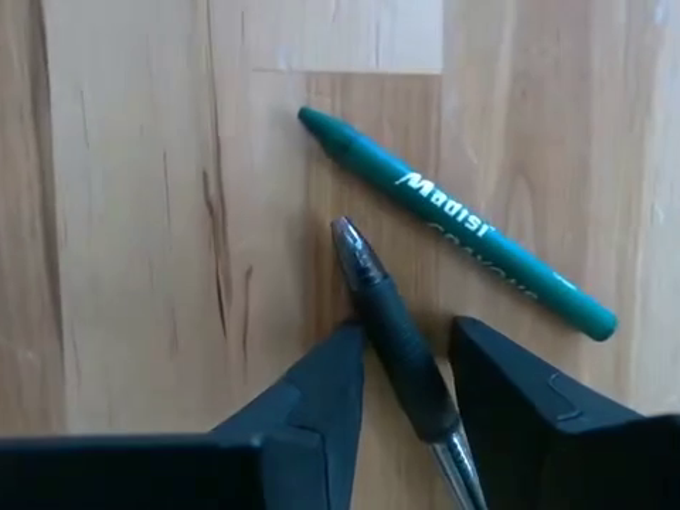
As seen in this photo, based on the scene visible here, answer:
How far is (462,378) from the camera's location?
0.299ft

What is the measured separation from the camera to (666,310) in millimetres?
95

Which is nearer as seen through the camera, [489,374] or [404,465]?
[489,374]

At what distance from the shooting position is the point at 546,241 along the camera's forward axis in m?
0.092

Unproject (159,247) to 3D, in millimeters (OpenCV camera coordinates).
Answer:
(-35, -1, 90)

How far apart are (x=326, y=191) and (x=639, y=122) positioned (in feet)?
0.213

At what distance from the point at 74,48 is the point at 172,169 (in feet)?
0.089

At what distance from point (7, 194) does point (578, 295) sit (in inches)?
4.45

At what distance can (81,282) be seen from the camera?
0.090m

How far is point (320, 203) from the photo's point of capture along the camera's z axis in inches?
3.55

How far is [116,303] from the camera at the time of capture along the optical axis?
0.091 metres

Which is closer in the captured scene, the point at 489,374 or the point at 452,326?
the point at 489,374

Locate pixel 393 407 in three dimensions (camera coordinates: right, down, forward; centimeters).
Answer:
(1.2, 3.3, 9.9)

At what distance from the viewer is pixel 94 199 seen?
88mm

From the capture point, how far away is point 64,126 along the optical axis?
0.087m

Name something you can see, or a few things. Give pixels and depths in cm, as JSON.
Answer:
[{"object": "green crayon", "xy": [454, 223], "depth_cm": 9.0}]
